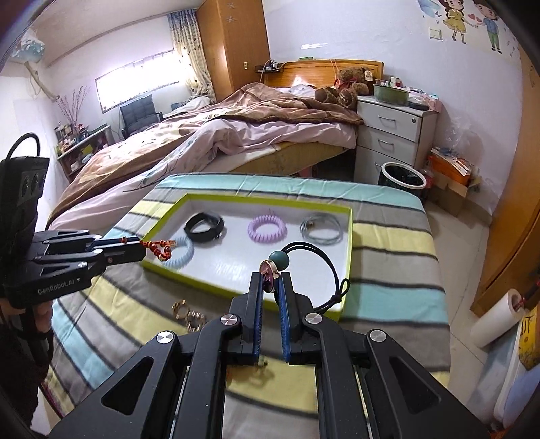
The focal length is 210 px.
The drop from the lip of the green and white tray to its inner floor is 3 cm.
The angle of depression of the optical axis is 40°.
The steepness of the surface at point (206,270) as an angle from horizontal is 1°.
